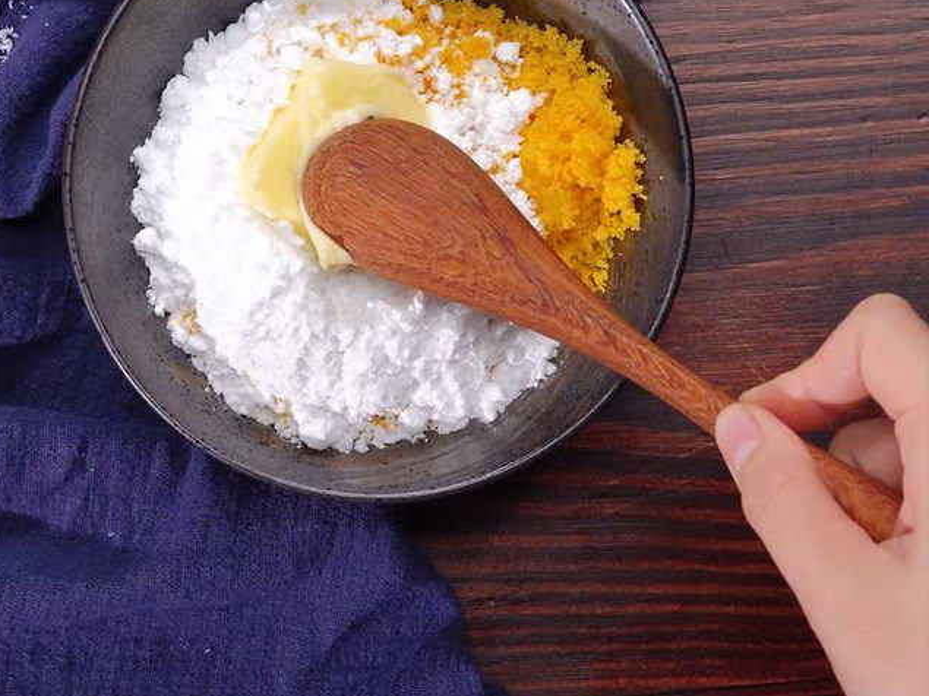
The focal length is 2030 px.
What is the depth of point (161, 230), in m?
0.546
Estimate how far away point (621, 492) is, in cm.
55.7
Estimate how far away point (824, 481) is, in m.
0.451
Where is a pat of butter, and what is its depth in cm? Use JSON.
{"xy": [309, 127], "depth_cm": 52.4}
